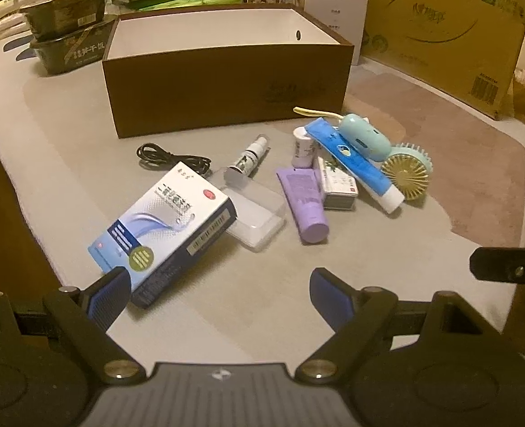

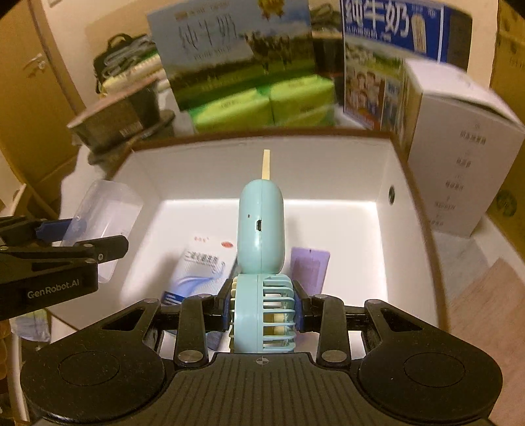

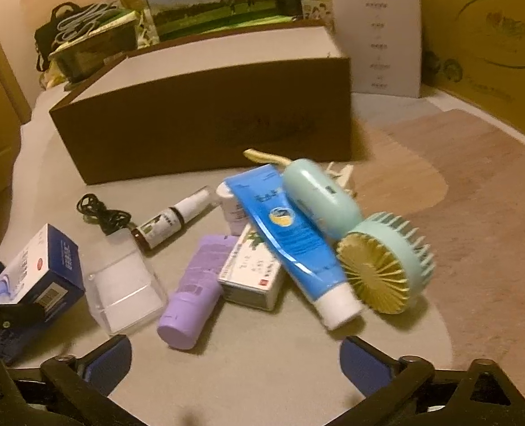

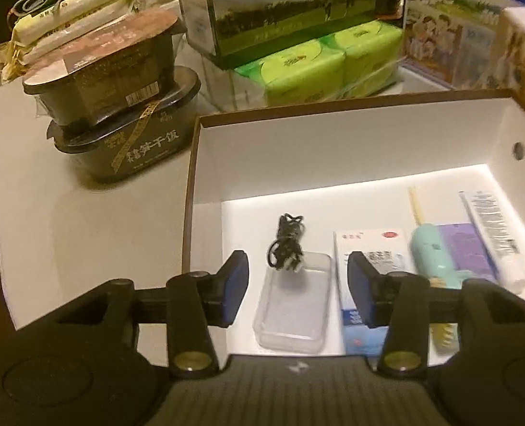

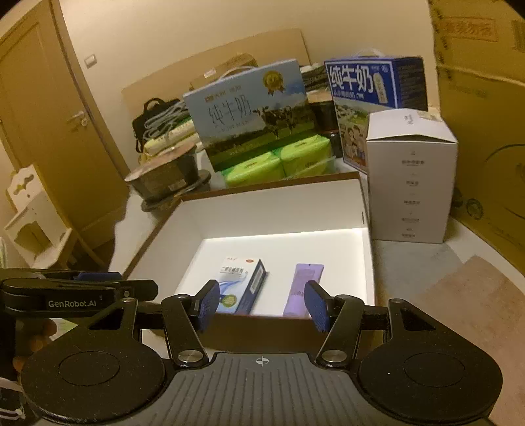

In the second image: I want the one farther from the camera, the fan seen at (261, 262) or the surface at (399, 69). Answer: surface at (399, 69)
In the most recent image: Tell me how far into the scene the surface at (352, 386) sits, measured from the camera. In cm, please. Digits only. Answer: 4.5
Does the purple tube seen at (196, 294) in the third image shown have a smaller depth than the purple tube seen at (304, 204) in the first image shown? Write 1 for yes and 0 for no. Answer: 1
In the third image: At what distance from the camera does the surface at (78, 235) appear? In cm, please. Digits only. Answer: 33.5
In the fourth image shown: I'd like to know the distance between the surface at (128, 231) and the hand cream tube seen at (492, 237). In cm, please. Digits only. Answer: 39.8
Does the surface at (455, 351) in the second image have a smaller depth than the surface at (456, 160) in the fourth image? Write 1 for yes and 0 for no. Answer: 1
